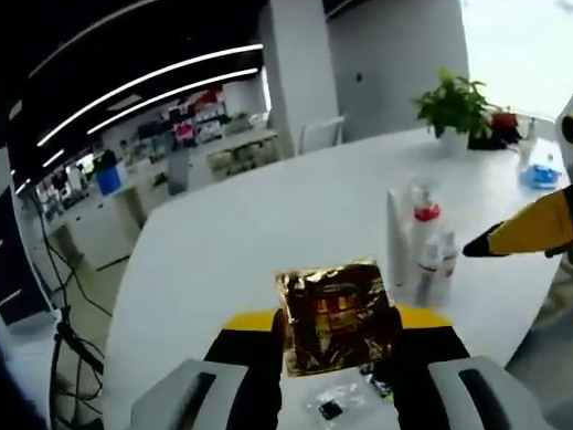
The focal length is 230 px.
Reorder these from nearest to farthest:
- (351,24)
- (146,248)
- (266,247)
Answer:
(266,247) → (146,248) → (351,24)

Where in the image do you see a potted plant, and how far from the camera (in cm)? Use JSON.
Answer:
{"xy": [455, 108], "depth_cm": 69.7}

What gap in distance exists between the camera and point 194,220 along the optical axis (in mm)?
778

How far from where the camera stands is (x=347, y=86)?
304.6 centimetres

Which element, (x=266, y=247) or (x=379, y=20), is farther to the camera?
(x=379, y=20)

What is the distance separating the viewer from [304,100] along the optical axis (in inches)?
100.42

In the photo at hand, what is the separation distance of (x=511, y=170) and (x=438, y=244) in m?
0.74

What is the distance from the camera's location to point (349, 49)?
2668 mm

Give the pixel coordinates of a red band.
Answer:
(427,213)

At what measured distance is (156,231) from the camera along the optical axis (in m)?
0.78

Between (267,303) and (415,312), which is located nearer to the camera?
(415,312)

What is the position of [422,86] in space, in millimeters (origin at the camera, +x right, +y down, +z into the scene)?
(1442, -1440, 1986)

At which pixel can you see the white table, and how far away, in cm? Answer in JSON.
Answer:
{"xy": [240, 247], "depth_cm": 56.3}

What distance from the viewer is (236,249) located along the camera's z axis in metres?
0.56

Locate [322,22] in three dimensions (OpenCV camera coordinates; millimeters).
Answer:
(321, -2372, 2155)

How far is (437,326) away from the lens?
0.240ft

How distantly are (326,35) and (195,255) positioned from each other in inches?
115.19

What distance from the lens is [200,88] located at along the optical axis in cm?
441.2

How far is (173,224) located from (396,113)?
2.76 meters

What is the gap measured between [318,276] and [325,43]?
10.071 ft

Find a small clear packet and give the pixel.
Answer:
(333,406)

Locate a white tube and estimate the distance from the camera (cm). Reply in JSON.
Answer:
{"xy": [398, 233], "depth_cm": 25.6}

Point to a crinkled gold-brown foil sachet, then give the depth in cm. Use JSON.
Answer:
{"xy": [335, 316], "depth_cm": 11.7}
